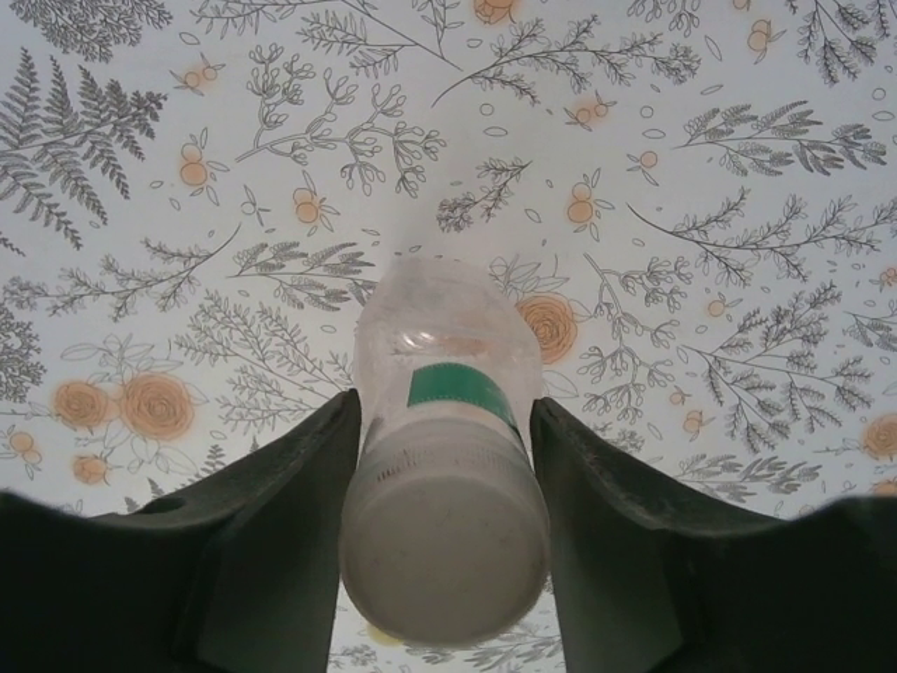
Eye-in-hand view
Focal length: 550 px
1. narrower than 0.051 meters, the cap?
Yes.
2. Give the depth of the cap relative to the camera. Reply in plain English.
It's roughly 0.104 meters from the lens.
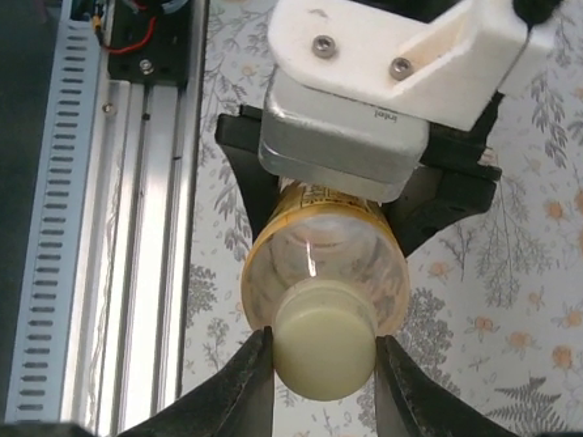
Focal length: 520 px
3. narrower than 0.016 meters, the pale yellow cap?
No.
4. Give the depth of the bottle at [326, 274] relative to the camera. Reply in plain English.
It's roughly 0.163 meters from the lens.
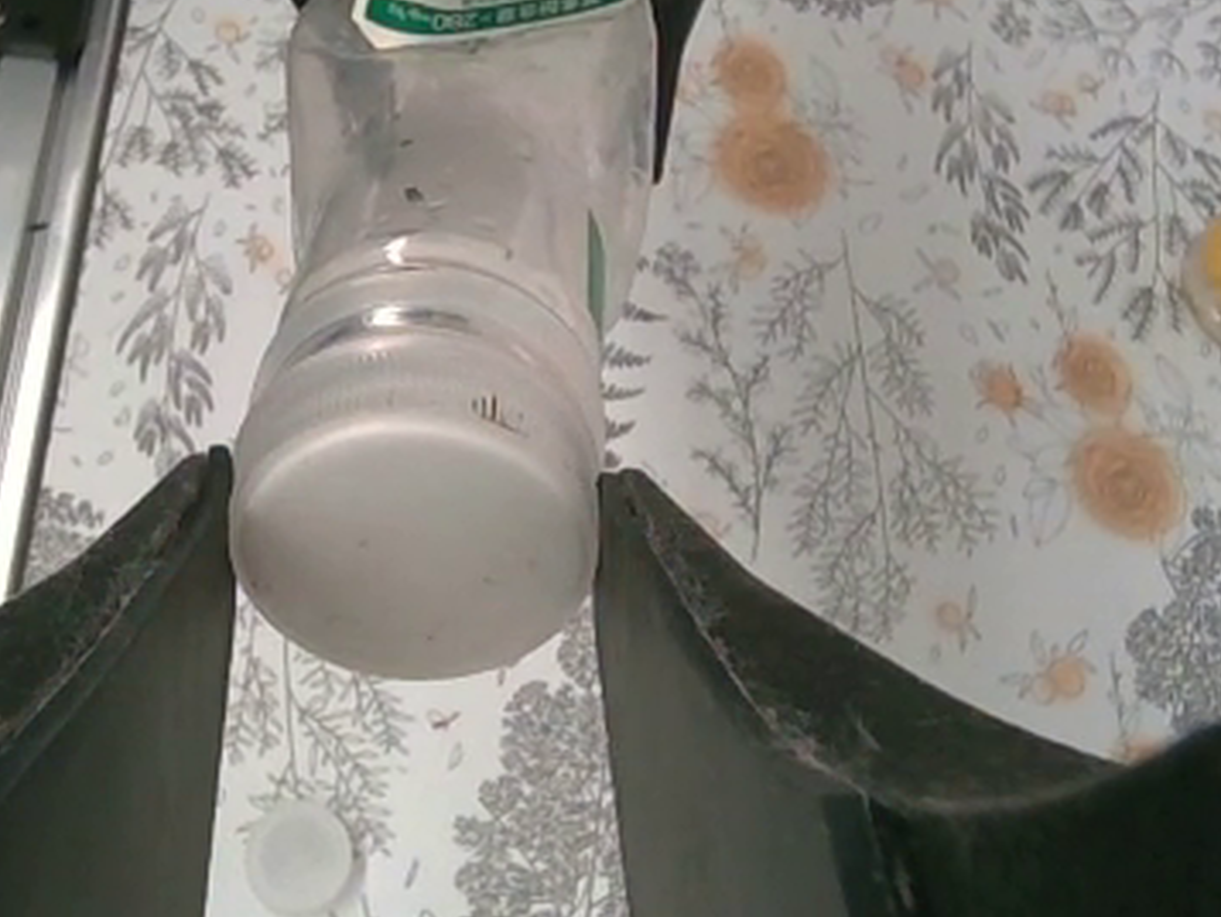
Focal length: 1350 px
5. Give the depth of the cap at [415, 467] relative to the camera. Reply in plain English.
It's roughly 0.132 meters from the lens.
